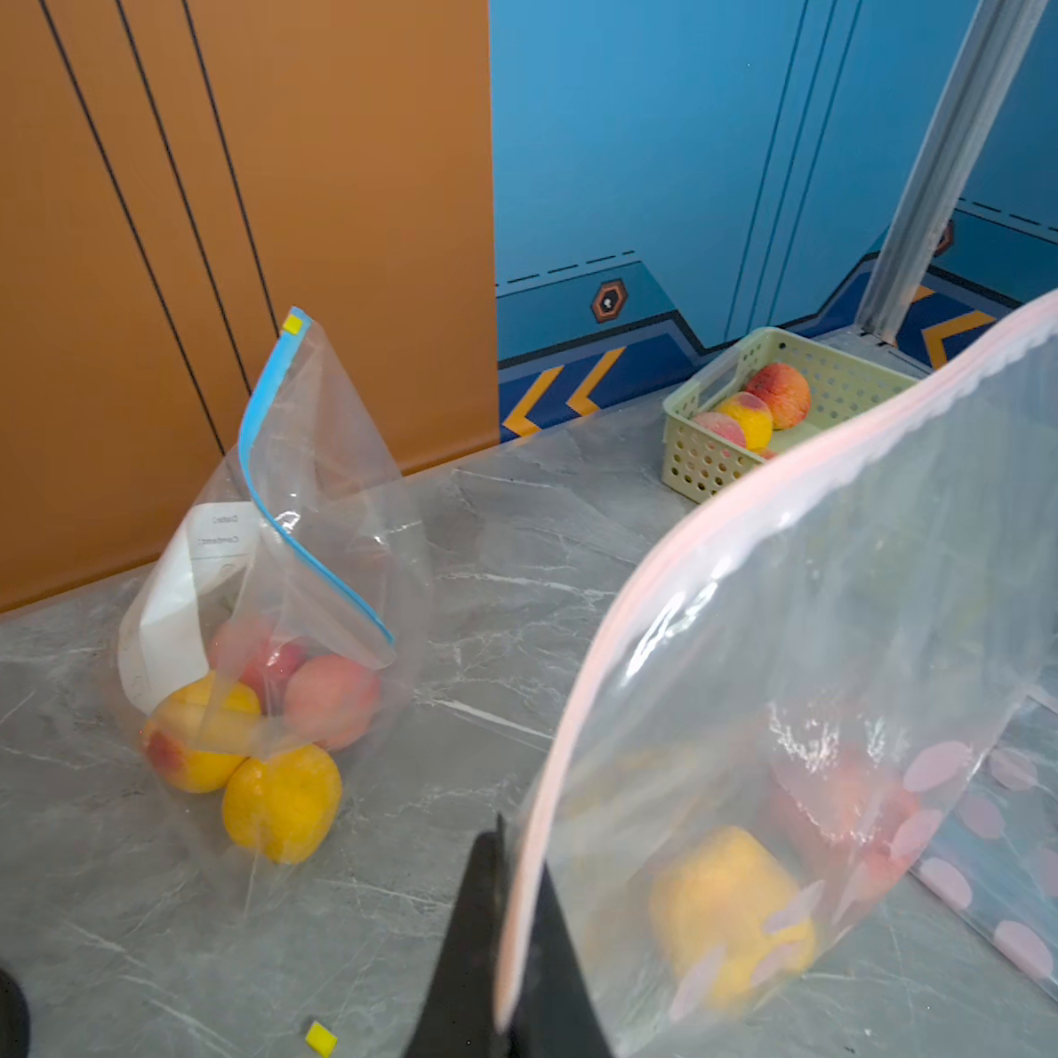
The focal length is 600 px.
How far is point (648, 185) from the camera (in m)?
0.578
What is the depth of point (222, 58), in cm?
37.9
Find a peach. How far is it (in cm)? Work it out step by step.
Pixel: (781, 387)
Edge pixels: (763, 368), (802, 419)
Size in pixels = √((802 - 763)² + (419 - 368)²) = 64 px
True size ≈ 6.5 cm
Distance = focal length × true size / size in pixels = 600 × 6.5 / 64 = 60.9 cm
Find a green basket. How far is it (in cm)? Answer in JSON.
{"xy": [852, 383], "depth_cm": 61.4}
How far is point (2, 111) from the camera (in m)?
0.347
